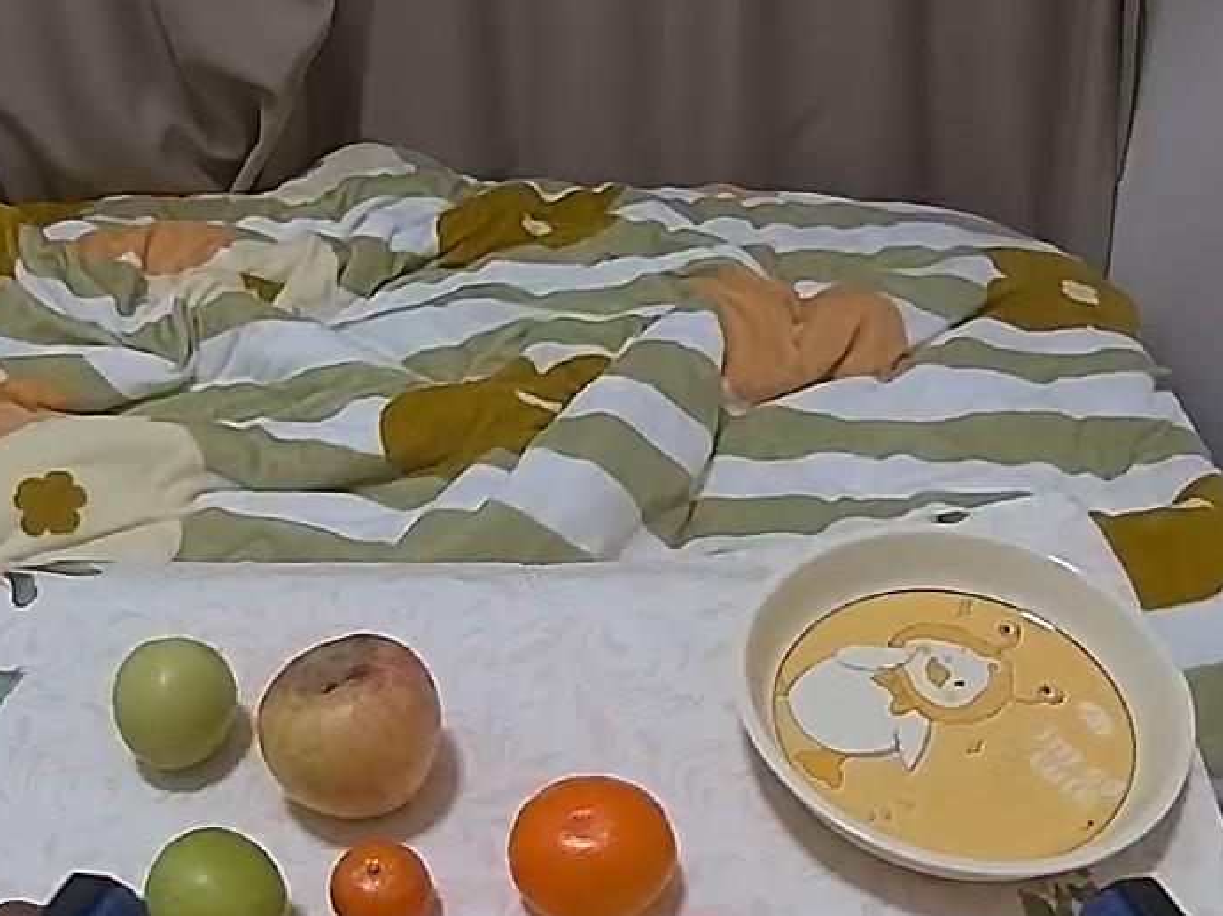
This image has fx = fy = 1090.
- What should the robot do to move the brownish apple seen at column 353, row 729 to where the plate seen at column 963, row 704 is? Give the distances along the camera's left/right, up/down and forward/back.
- 0.249 meters right, 0.000 meters up, 0.070 meters forward.
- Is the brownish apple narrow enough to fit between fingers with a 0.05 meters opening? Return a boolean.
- False
